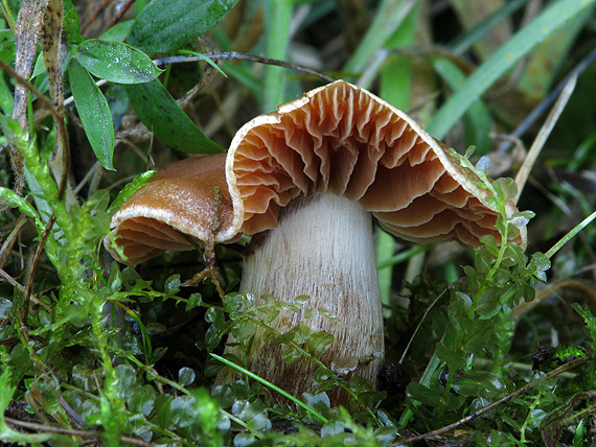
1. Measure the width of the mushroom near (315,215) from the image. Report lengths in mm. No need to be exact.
Roughly 63 mm.
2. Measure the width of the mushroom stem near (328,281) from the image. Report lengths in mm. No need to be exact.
Roughly 22 mm.
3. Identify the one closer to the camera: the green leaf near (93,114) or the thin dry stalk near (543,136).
The nearer one is the green leaf.
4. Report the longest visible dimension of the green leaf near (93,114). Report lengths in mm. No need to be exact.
I'd guess 18 mm.
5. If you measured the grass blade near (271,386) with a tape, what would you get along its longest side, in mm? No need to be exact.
19 mm end to end.
